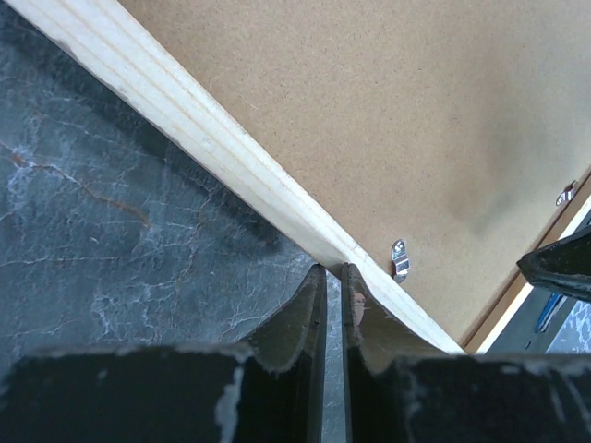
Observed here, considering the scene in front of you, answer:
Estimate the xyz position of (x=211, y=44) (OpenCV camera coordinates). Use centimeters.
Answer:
(-2.2, -4.6, 10.7)

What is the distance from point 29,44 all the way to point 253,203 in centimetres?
6.3

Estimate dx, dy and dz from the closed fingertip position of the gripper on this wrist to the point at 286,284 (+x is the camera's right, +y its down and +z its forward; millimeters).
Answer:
(-17, 7, 14)

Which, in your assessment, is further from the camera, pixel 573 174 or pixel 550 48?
pixel 573 174

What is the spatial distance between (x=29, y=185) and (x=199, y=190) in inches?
1.69

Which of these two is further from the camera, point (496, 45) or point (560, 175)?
point (560, 175)

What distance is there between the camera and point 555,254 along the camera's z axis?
0.572 feet

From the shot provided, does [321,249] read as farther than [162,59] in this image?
Yes

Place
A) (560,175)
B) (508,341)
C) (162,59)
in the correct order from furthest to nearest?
(508,341) > (560,175) > (162,59)

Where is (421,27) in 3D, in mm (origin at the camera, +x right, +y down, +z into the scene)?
(45, -70, 139)

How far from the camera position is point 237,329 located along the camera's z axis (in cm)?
15.9

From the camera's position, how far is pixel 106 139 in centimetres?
11.1

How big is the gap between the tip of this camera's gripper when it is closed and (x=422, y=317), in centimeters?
6.8

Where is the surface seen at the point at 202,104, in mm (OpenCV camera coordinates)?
(-22, -29, 100)

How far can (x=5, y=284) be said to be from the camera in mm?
113

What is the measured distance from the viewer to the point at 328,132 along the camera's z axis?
0.444 feet

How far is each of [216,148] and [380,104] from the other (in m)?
0.067

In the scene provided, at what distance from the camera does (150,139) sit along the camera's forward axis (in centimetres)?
11.7

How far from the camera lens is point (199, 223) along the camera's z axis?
134 mm

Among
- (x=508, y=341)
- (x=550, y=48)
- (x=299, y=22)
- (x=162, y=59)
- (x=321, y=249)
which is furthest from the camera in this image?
(x=508, y=341)

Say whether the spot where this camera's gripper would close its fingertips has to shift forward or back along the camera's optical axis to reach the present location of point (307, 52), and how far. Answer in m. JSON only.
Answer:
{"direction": "back", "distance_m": 0.028}

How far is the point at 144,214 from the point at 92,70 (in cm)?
4.7

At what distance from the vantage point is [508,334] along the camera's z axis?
29.4cm

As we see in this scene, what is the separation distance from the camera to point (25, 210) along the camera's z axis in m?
0.108

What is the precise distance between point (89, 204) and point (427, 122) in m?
0.123

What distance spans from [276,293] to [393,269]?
5.6 centimetres

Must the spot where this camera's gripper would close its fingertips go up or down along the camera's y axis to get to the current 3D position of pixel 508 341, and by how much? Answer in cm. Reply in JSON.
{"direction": "down", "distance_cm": 7.6}
